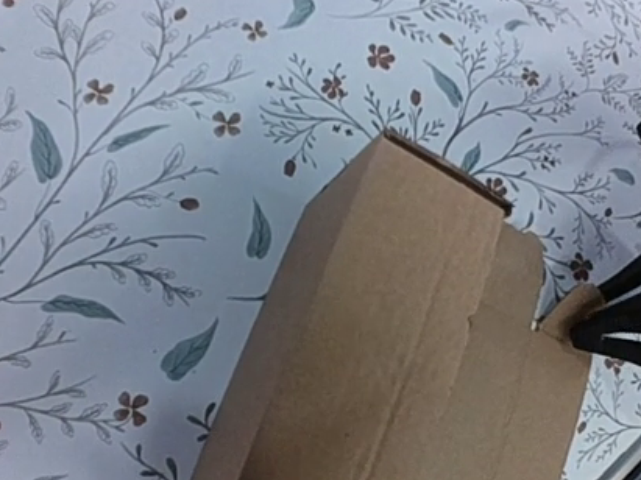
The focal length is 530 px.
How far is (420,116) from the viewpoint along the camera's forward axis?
0.274 meters

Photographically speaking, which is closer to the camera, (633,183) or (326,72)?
(326,72)

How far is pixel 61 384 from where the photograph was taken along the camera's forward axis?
0.197 meters

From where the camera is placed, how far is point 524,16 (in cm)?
31.8

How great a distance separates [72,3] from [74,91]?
0.165 ft

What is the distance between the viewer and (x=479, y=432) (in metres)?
0.245

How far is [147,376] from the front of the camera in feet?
0.686

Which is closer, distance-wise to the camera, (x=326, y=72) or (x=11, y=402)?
(x=11, y=402)

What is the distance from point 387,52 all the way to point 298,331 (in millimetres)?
188

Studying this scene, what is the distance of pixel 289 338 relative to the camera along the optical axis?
14.9 cm

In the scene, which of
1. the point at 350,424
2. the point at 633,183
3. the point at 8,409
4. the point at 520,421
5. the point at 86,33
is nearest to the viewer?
the point at 350,424

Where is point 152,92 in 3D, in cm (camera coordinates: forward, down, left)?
(23.3, -6.8, 7.8)

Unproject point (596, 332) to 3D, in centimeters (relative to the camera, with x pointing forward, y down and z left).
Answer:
(25.1, 4.8, -14.5)

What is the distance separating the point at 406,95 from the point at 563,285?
140 millimetres

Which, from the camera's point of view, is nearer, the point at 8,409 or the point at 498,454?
the point at 8,409

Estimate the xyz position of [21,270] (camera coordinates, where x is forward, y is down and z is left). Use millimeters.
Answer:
(201, 11, 127)

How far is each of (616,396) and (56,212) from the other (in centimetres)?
32.3

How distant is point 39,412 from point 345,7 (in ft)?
0.822

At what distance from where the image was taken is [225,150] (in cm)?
23.9

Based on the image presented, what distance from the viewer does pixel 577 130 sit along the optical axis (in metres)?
0.312

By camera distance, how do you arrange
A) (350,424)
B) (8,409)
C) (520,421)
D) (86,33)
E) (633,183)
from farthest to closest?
1. (633,183)
2. (520,421)
3. (86,33)
4. (8,409)
5. (350,424)

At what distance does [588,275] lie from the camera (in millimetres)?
291

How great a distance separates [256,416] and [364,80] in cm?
18.7
